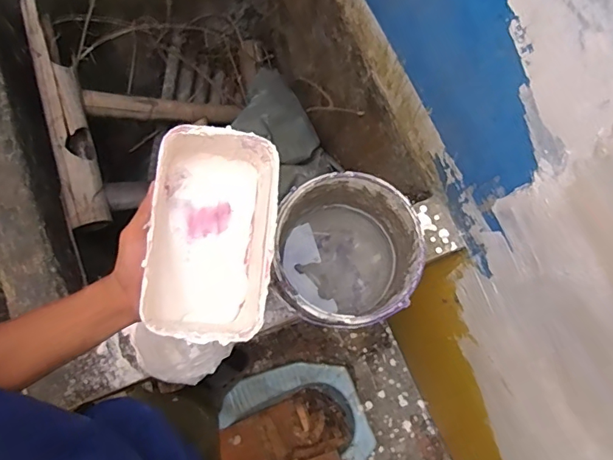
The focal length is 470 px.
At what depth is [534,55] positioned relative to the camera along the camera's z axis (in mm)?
475

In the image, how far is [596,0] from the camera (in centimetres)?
38.7

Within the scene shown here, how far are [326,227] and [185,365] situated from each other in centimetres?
30.5

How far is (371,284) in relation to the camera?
0.750 meters

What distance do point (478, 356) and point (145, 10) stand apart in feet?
3.570

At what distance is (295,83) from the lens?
1338 millimetres

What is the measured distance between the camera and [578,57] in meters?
0.428

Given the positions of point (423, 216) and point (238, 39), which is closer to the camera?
point (423, 216)

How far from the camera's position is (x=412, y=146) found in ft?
2.708

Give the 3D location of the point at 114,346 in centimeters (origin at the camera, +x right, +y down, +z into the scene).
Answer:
(-30.0, 18.2, 71.7)

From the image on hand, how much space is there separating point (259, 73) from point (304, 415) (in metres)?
1.062

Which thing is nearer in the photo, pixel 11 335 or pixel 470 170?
pixel 11 335

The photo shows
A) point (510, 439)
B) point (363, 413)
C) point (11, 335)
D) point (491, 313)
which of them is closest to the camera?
point (11, 335)

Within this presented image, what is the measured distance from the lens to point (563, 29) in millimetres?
432

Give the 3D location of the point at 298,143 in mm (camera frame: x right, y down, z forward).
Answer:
(-22, -221, 1200)

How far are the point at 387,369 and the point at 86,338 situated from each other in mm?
1176

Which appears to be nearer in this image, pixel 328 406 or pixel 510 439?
pixel 510 439

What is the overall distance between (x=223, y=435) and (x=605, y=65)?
51.53 inches

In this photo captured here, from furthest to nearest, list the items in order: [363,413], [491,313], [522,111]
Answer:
[363,413] > [491,313] > [522,111]

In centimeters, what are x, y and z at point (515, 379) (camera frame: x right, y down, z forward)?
(34.6, 24.8, 80.7)

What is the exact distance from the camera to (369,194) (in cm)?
64.3

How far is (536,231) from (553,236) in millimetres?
28

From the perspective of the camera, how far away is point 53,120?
880 mm
